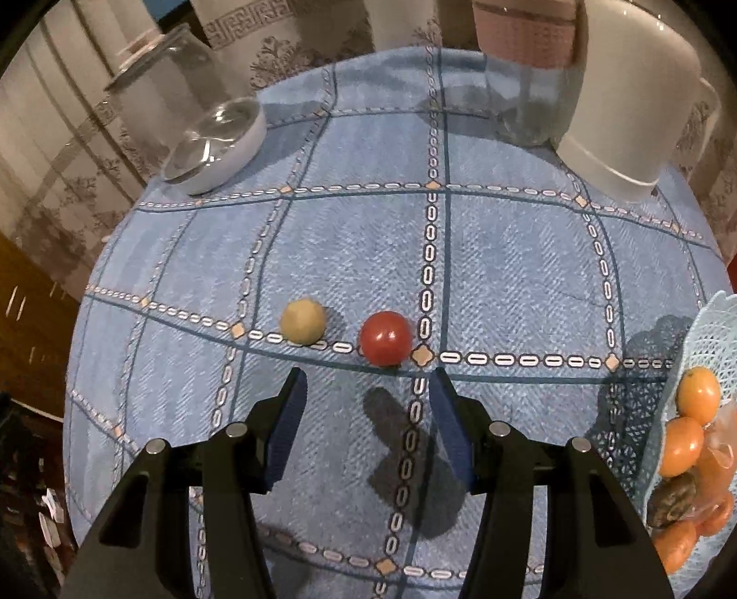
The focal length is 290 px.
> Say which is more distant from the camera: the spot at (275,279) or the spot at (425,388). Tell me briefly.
The spot at (275,279), by depth.
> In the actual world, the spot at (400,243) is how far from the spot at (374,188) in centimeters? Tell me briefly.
Roughly 5.9 cm.
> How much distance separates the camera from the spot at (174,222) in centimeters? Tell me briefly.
It's roughly 26.4 cm from the lens.
